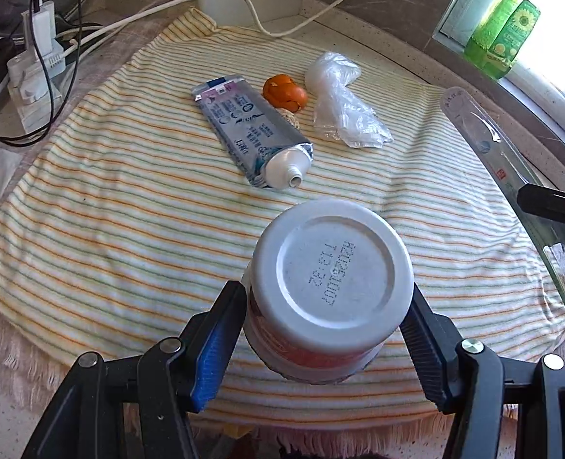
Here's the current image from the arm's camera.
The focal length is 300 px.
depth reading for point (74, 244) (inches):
7
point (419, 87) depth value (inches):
17
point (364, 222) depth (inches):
4
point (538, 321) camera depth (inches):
8
